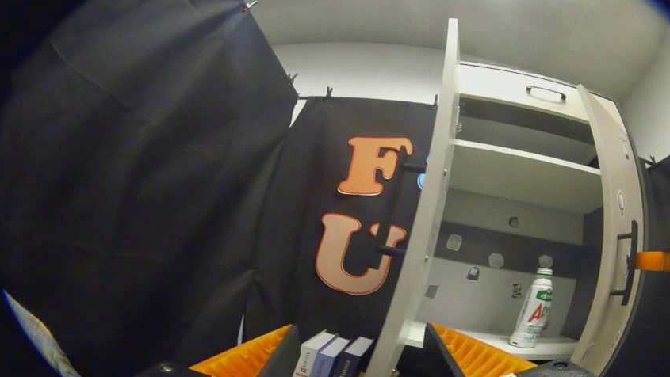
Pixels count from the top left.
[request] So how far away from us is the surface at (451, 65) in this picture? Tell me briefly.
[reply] Somewhere near 28.7 cm.
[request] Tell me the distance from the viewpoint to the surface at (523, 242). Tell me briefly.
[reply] Looks like 59.0 cm.
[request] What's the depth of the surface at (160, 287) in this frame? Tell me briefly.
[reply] 53.8 cm or so.
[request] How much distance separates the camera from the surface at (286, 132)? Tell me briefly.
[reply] Around 124.9 cm.
